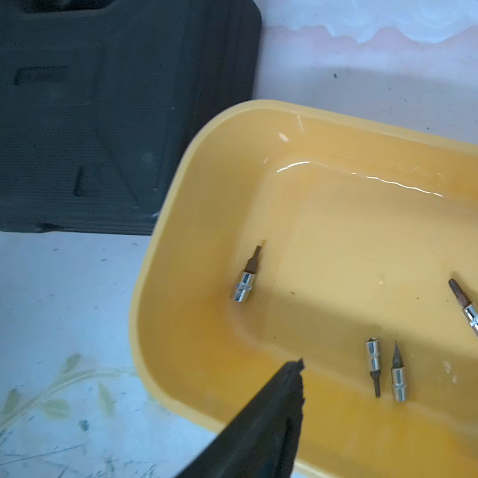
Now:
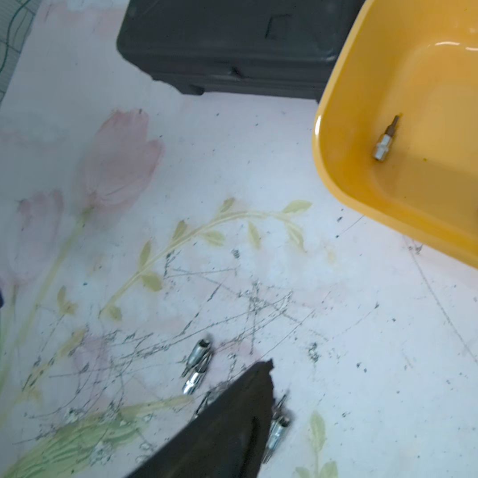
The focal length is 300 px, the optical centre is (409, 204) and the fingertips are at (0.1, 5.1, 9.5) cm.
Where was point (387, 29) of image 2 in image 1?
[226, 167]
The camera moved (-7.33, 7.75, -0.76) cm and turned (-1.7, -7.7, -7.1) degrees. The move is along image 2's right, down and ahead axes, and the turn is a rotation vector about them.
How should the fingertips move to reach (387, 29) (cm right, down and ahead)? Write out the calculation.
In image 1: (226, 167)
Lens distortion: small, but non-square pixels can throw off triangulation
Estimated depth ≈ 21.8 cm
Right of the camera ≈ -1.6 cm
Down from the camera ≈ -11.8 cm
Offset = (right, down, depth) − fingertips = (-1.6, -11.8, 21.8) − (0.1, 5.1, 9.5) = (-1.7, -16.9, 12.3) cm
Would the fingertips close on that exact spot? no
